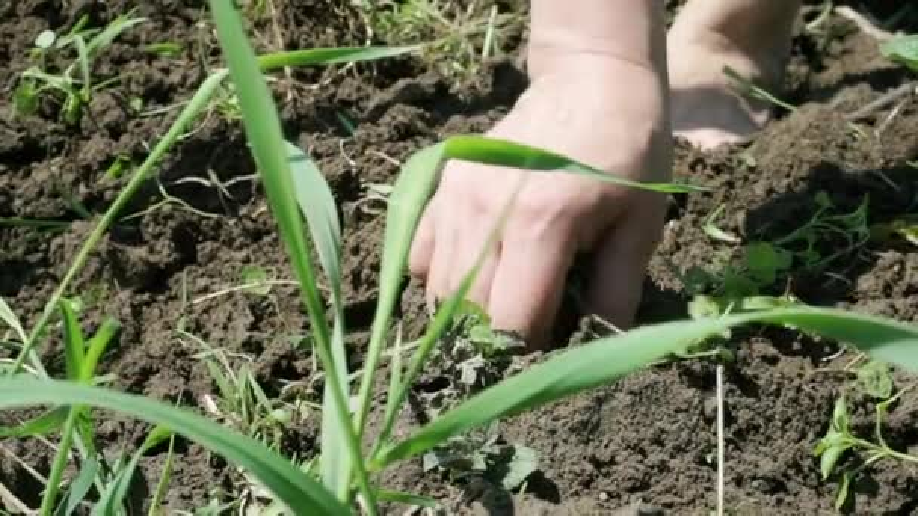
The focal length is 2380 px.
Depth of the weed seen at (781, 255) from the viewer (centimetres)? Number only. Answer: 107.1
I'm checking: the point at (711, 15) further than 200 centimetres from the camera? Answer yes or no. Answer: No
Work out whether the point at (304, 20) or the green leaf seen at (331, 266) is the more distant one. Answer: point at (304, 20)
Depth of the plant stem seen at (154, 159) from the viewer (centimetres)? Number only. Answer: 84.7
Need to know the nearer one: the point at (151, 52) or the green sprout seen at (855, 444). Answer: green sprout seen at (855, 444)
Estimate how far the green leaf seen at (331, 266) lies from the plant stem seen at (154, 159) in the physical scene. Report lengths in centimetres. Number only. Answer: 7.9
